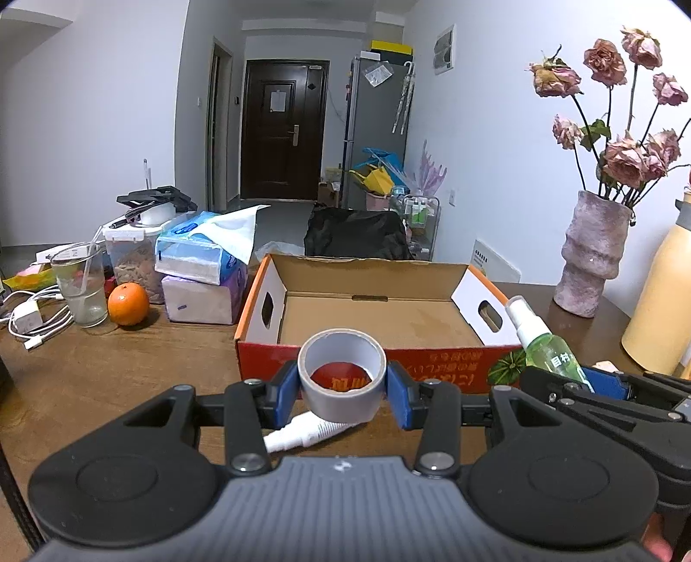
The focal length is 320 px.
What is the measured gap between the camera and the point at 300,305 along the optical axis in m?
0.488

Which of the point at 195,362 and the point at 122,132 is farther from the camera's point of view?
the point at 122,132

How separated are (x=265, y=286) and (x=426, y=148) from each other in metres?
2.236

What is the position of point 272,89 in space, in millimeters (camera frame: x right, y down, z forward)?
(-1009, -2804, 3867)

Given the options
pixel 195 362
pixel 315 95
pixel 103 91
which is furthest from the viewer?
pixel 315 95

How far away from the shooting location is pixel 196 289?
0.394m

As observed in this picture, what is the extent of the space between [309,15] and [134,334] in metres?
4.616

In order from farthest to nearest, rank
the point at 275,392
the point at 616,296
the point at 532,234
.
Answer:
the point at 532,234, the point at 616,296, the point at 275,392

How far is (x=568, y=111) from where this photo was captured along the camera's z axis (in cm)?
79.2

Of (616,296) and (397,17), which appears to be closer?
(616,296)

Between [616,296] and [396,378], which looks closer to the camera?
[396,378]

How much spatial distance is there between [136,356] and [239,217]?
9.15 inches

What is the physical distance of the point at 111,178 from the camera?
7.077ft

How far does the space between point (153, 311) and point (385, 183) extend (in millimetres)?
2356

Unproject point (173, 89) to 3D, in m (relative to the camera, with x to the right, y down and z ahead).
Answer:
(-1.358, -1.587, 1.952)

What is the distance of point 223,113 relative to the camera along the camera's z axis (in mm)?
3341

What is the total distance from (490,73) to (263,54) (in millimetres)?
3705

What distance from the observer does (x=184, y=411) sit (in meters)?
0.078

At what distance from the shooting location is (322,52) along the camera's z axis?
364.3 cm

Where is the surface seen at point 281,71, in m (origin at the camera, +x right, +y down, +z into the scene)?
(-0.879, -3.047, 3.757)

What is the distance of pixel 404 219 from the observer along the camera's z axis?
2.016 meters

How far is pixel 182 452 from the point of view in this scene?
5.7 cm

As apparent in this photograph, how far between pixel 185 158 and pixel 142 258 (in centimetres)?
260.5
